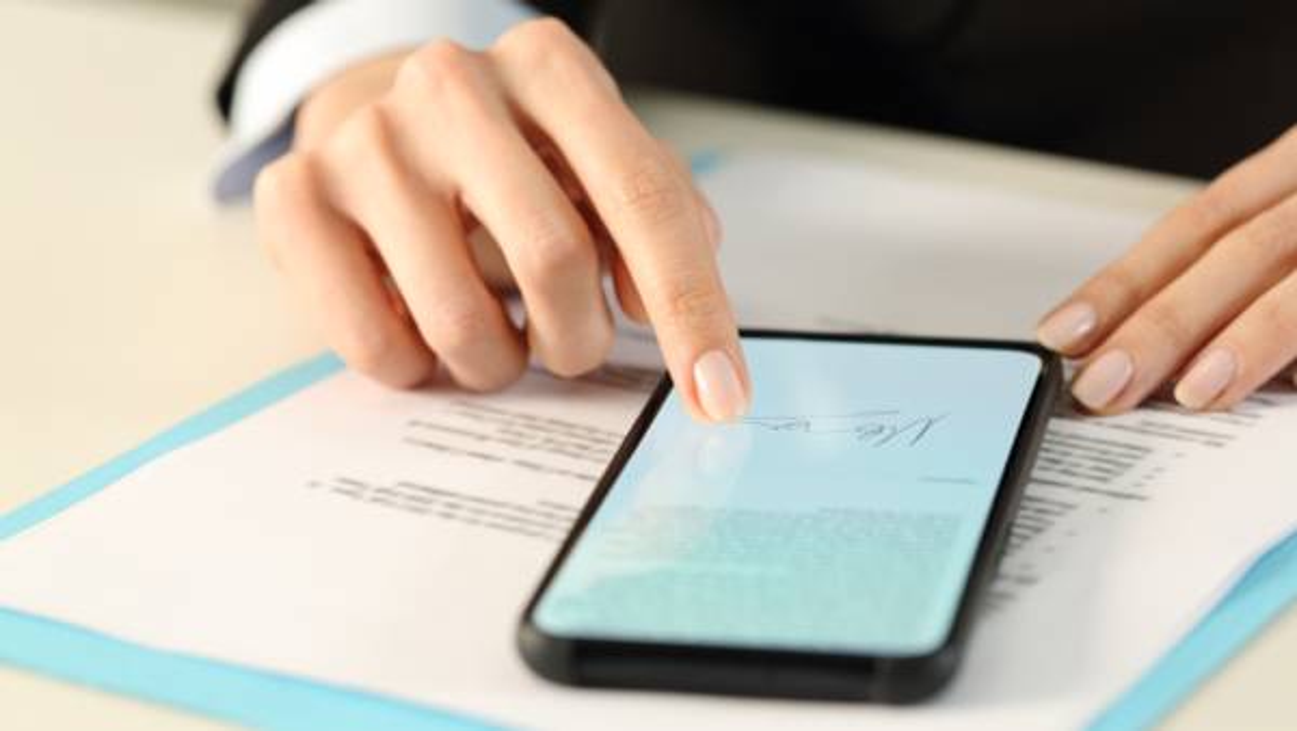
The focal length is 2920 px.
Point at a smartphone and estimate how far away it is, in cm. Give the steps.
Position in the image: (803, 526)
Edge pixels: (526, 660), (1058, 392)
Size in pixels = √((1058 − 526)² + (660 − 392)²) = 596 px
Actual size ≈ 11.5 cm
Distance = focal length × actual size / size in pixels = 2920 × 11.5 / 596 = 56.3 cm
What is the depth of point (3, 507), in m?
0.627
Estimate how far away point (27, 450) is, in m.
0.658
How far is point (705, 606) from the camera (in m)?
0.536
